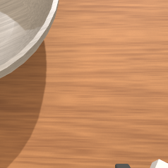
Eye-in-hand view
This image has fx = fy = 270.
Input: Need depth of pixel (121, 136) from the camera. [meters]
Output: 0.173 meters.
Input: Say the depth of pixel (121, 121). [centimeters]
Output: 17.7 centimeters.
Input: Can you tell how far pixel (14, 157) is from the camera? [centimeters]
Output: 17.2 centimeters.
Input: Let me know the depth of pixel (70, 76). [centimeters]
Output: 19.1 centimeters.
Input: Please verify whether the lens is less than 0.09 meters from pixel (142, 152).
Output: No.
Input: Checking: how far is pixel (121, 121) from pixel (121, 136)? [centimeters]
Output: 1.0 centimeters.
